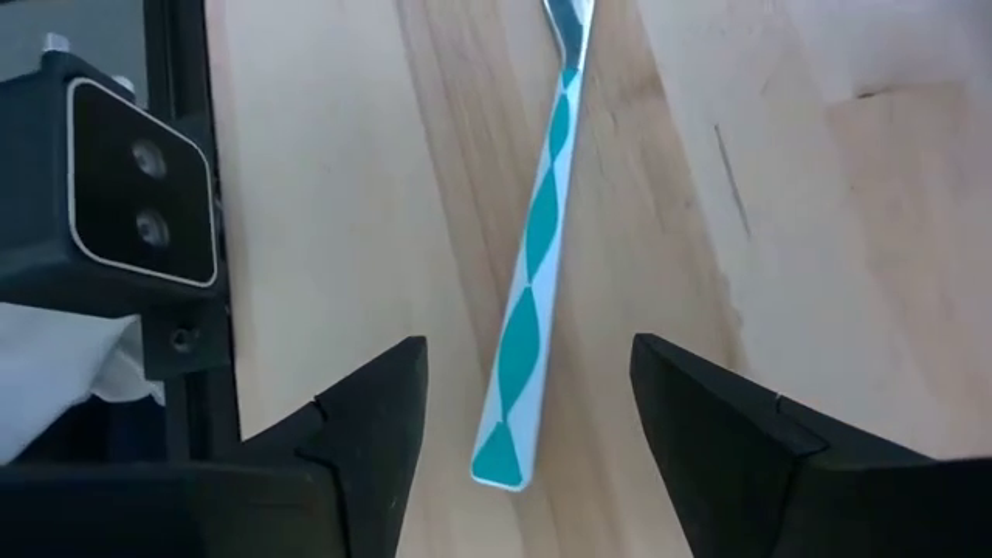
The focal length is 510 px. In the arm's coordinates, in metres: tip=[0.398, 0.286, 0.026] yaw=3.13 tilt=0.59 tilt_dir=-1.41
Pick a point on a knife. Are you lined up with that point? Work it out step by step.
Knife: at (533, 295)
Going straight down, the gripper lands at: (543, 365)
Gap right in the picture ~ -0.002 m
Gap up in the picture ~ 0.018 m
Picture right, in the arm's axes = (cos(yaw), sin(yaw)) = (cos(3.13), sin(3.13)) = (-1.000, 0.012)
Picture up, in the arm's axes = (-sin(yaw), cos(yaw)) = (-0.012, -1.000)
Move = gap right * picture right + gap up * picture up = -0.002 * (-1.000, 0.012) + 0.018 * (-0.012, -1.000) = (0.002, -0.018) m
Goal = tip + move = (0.398, 0.286) + (0.002, -0.018) = (0.400, 0.268) m
Distance to move = sqrt(0.002**2 + (-0.018)**2) = 0.018 m
Lined up (within 0.02 m)? 0.018 < 0.02, so yes
